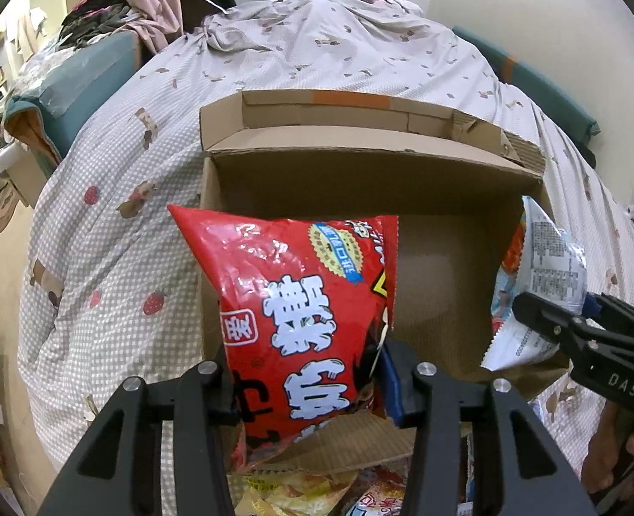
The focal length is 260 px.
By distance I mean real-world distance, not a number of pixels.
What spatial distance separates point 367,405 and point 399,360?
0.079ft

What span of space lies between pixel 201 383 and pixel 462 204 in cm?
26.2

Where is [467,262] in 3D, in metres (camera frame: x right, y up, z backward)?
(0.161, -0.005, -0.249)

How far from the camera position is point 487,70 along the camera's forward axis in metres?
0.639

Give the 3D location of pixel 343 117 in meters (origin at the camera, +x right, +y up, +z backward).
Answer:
(0.033, 0.173, -0.292)

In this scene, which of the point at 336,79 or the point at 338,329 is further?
the point at 336,79

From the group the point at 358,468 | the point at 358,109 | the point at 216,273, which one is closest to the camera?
the point at 216,273

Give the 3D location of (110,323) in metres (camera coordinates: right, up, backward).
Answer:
(-0.211, -0.069, -0.203)

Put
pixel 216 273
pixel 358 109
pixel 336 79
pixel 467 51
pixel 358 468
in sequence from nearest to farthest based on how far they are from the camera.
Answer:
pixel 216 273 < pixel 358 468 < pixel 358 109 < pixel 336 79 < pixel 467 51

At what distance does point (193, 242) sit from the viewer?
0.245 ft

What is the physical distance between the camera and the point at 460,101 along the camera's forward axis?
0.489 meters

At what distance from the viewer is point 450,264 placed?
247 millimetres

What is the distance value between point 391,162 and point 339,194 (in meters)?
0.055

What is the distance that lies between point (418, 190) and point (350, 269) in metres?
0.147

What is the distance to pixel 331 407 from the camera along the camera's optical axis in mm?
81

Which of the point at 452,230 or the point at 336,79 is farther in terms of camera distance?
the point at 336,79

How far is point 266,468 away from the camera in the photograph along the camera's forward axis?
0.354ft

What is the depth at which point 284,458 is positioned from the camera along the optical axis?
11.9 cm

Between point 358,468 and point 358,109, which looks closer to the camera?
point 358,468

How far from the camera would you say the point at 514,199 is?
210 mm

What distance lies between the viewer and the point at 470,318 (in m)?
0.229

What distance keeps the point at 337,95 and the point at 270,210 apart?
7.13 inches
